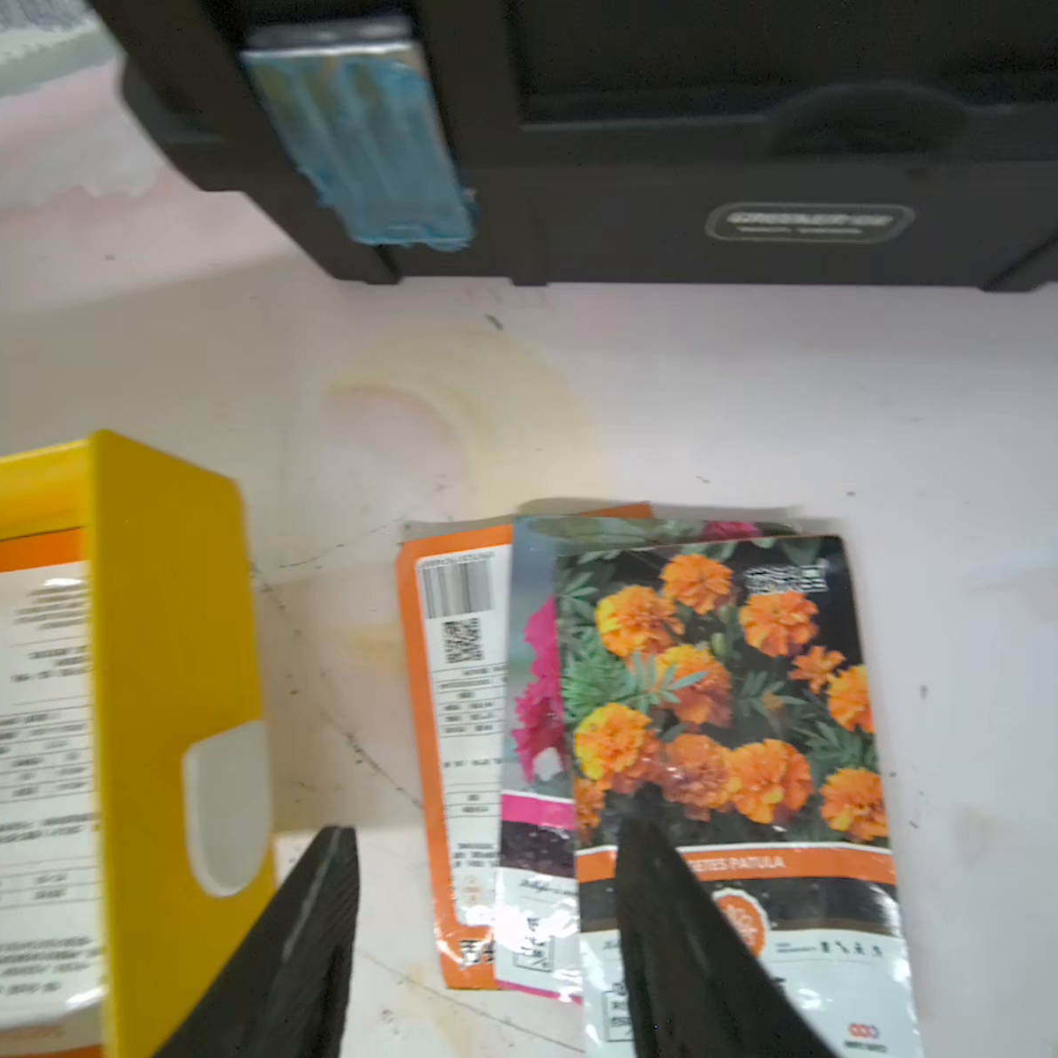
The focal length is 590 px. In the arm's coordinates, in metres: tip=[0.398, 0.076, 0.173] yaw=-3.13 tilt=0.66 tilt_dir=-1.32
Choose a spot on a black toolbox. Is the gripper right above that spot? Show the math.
Black toolbox: at (997, 145)
Where the gripper would land: (549, 722)
Error right in the image ≈ 0.117 m
Error up in the image ≈ 0.143 m
Image right, in the arm's axes = (cos(yaw), sin(yaw)) = (cos(-3.13), sin(-3.13)) = (-1.000, -0.012)
Image up, in the arm's axes = (-sin(yaw), cos(yaw)) = (0.012, -1.000)
Move = error right × image right + error up × image up = 0.117 × (-1.000, -0.012) + 0.143 × (0.012, -1.000) = (-0.115, -0.144) m
Target = tip + move = (0.398, 0.076) + (-0.115, -0.144) = (0.283, -0.068) m
Length of the move = √((-0.115)² + (-0.144)²) = 0.184 m
Lined up (within 0.02 m)? 0.184 ≥ 0.02, so no
